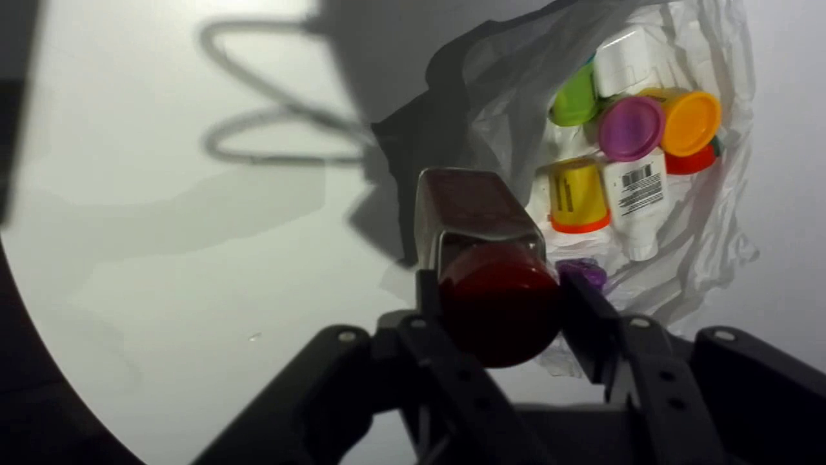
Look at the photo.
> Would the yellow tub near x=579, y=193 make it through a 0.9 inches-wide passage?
no
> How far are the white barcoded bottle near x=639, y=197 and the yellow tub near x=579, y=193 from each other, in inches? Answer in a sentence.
From the white barcoded bottle near x=639, y=197 to the yellow tub near x=579, y=193 it is 2.4 inches.
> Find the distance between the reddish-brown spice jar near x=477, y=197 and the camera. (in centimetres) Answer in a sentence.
The reddish-brown spice jar near x=477, y=197 is at a depth of 20.8 centimetres.
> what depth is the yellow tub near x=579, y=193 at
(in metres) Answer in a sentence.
The distance between the lens and the yellow tub near x=579, y=193 is 0.399 metres.
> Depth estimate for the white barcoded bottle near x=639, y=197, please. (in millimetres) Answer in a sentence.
The camera sees the white barcoded bottle near x=639, y=197 at a depth of 415 millimetres.
